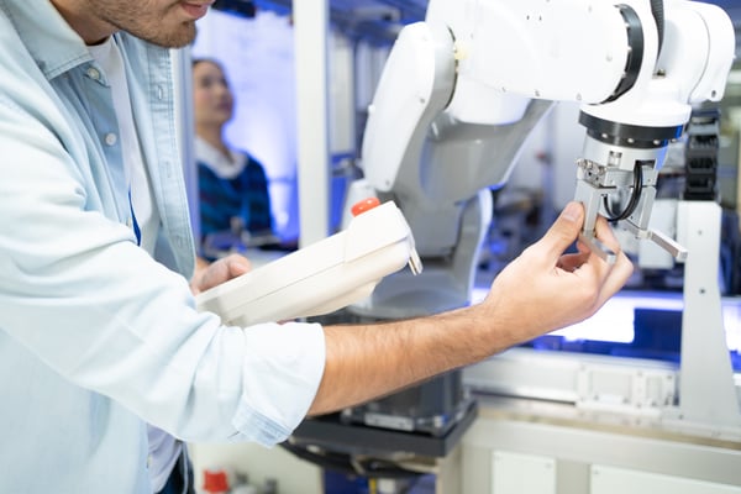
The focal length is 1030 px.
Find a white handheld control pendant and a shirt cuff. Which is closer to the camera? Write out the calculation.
White handheld control pendant: pixel (319, 273), depth ≈ 115.1 cm
Shirt cuff: pixel (278, 379), depth ≈ 98.9 cm
Compare the depths: 98.9 < 115.1
Closer: shirt cuff
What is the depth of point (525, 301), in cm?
102.5
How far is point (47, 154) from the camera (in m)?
0.967
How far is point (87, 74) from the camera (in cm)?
118.0
